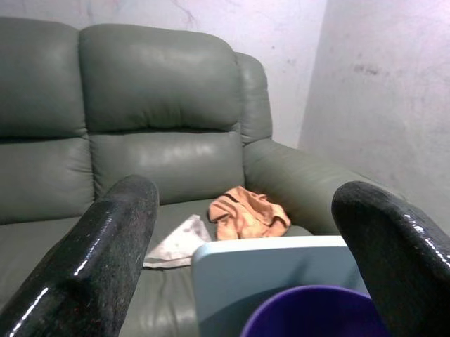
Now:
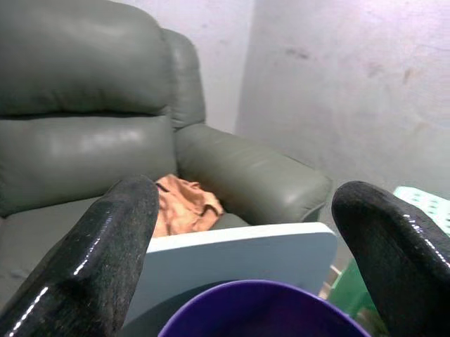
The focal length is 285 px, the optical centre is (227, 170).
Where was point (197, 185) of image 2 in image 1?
[265, 197]
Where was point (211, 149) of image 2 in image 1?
[279, 163]
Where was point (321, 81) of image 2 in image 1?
[394, 97]
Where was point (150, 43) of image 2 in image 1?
[225, 66]
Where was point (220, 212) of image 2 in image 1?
[288, 224]
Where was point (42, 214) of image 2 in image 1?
hidden
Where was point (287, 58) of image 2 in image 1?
[357, 75]
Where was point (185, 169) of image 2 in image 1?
[253, 182]
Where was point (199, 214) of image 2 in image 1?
[267, 225]
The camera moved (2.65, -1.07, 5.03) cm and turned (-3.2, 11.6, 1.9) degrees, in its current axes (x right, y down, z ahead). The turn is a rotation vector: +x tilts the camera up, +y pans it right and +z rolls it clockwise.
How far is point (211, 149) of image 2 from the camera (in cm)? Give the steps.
In image 1: (279, 163)
Lens distortion: small
Without the rotation = (279, 163) rotated by (3.2, -11.6, -1.9) degrees = (220, 146)
Disparity in x = 220 − 211 = 9 px, too small to triangulate
Depth ≈ 90.6 cm
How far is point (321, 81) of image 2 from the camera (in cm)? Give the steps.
In image 1: (394, 97)
Lens distortion: small
Without the rotation = (394, 97) rotated by (3.2, -11.6, -1.9) degrees = (323, 83)
Disparity in x = 323 − 321 = 2 px, too small to triangulate
Depth ≈ 107.9 cm
